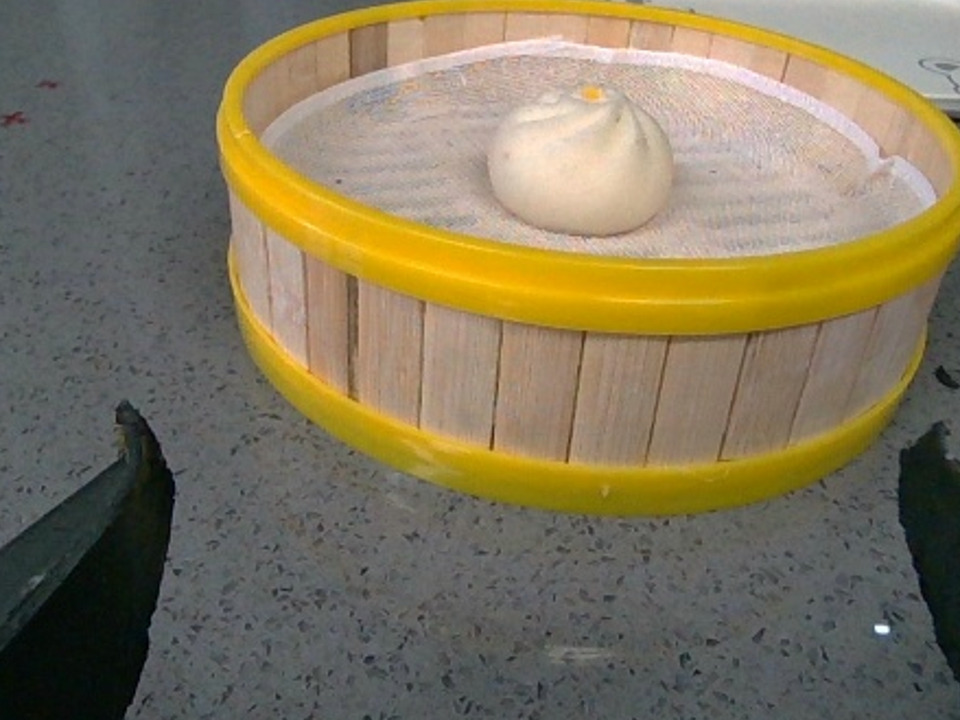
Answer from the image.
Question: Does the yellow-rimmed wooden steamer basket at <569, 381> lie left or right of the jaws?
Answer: Going by the photo, right.

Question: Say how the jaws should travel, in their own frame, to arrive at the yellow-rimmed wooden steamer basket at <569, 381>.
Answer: The gripper should go 1.7 cm to the right, 4.0 cm down and 7.3 cm forward.

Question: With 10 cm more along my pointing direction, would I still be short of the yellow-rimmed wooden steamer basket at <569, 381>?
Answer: no

